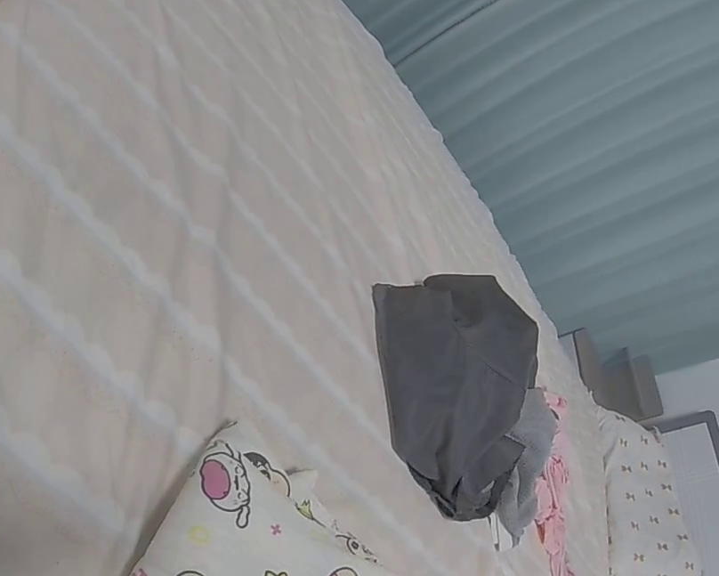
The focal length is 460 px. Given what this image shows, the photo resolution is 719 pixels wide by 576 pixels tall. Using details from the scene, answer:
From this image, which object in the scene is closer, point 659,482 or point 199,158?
point 199,158

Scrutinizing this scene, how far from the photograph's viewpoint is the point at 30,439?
0.213m

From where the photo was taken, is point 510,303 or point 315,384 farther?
point 510,303

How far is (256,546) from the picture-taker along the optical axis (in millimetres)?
248

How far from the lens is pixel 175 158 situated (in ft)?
1.360

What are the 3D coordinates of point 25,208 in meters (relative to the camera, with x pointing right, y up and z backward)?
(-0.221, 0.065, -0.275)

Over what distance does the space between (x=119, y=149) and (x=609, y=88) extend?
1.448 m

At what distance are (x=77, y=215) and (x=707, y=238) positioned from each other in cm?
191.1

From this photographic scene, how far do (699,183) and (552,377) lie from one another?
92.0 centimetres

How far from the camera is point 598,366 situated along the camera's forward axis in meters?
1.908

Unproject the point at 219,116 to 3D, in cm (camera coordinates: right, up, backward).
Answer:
(-14.9, 19.2, -49.8)

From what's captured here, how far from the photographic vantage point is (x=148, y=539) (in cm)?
23.6

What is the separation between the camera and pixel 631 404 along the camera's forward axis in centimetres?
174.4

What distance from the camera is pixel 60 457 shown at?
0.728 feet

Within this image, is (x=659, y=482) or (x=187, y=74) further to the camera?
(x=659, y=482)

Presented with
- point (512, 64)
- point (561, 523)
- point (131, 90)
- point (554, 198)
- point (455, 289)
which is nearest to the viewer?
point (131, 90)

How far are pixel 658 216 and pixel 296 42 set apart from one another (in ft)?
4.569

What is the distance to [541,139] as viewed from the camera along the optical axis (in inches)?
58.08

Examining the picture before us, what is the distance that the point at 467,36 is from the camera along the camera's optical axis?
52.53 inches

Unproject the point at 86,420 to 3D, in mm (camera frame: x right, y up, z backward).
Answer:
(-166, -73, -246)

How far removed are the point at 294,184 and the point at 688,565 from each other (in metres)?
1.596

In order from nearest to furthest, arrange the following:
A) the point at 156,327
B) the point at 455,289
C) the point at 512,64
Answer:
1. the point at 156,327
2. the point at 455,289
3. the point at 512,64

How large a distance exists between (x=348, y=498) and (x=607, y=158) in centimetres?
149.5
